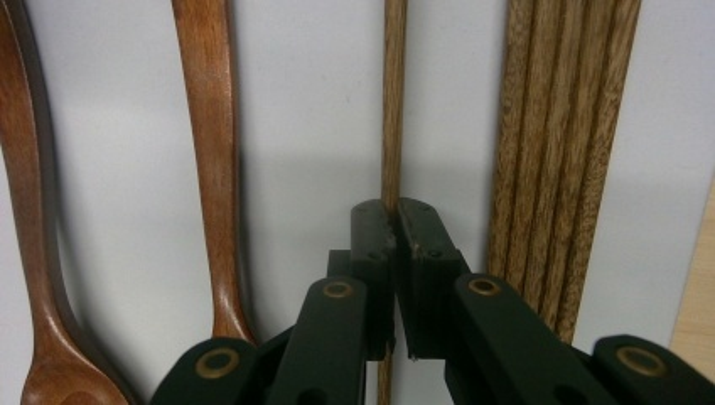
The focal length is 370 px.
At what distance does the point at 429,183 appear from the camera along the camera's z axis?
110 mm

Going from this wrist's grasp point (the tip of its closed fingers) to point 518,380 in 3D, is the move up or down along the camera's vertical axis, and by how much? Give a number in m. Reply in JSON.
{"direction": "down", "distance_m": 0.017}

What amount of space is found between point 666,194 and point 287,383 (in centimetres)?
11.9

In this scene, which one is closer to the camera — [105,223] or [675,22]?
[675,22]

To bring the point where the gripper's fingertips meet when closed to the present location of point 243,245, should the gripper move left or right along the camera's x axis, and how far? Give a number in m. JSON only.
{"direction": "left", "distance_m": 0.045}

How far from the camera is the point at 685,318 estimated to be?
0.398 feet

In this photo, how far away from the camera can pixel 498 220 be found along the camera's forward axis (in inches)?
4.20

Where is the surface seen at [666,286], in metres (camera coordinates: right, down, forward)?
(0.095, 0.026, 0.112)

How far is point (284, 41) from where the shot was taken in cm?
10.5

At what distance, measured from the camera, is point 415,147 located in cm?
10.9

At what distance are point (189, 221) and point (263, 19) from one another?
0.216 ft

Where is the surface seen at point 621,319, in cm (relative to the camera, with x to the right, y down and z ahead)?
(8.3, 3.7, 11.5)

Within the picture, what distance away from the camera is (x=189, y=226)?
0.386 feet

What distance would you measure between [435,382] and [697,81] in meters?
0.118

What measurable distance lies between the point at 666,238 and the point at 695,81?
4.5 cm

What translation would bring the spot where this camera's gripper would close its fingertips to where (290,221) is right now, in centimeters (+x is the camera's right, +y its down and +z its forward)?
(-3.0, -0.1, 0.3)

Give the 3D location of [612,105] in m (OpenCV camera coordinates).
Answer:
(0.068, -0.026, 0.097)

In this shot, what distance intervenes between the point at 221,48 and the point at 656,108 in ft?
0.404

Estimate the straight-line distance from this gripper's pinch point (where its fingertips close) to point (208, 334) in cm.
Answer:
7.2

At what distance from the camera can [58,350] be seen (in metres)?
0.118

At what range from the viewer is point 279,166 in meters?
0.112

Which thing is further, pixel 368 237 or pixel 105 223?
pixel 105 223

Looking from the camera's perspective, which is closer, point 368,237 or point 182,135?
point 368,237

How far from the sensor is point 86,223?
12.0 cm

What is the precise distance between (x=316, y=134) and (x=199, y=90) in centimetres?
3.5
